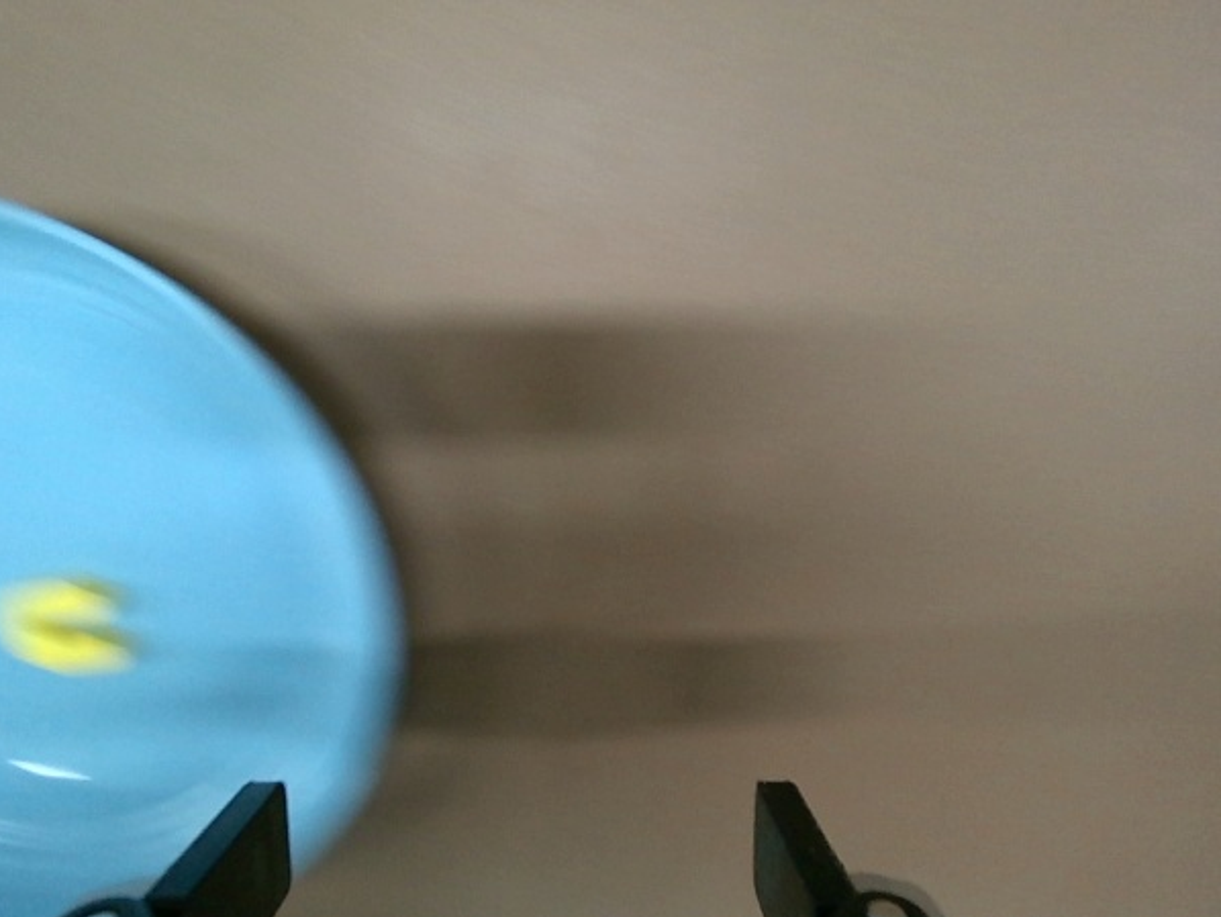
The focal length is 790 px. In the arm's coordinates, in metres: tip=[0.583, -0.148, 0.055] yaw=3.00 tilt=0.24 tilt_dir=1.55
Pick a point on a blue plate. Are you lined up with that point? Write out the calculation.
Blue plate: pixel (156, 597)
Where the gripper would land: (530, 648)
Error right in the picture ≈ -0.098 m
Error up in the picture ≈ 0.022 m
Picture right, in the arm's axes = (cos(yaw), sin(yaw)) = (cos(3.00), sin(3.00)) = (-0.990, 0.141)
Picture up, in the arm's axes = (-sin(yaw), cos(yaw)) = (-0.141, -0.990)
Move = error right × picture right + error up × picture up = -0.098 × (-0.990, 0.141) + 0.022 × (-0.141, -0.990) = (0.094, -0.036) m
New position = tip + move = (0.583, -0.148) + (0.094, -0.036) = (0.677, -0.184) m
Length of the move = √(0.094² + (-0.036)²) = 0.101 m
Lined up (within 0.02 m)? 0.101 ≥ 0.02, so no
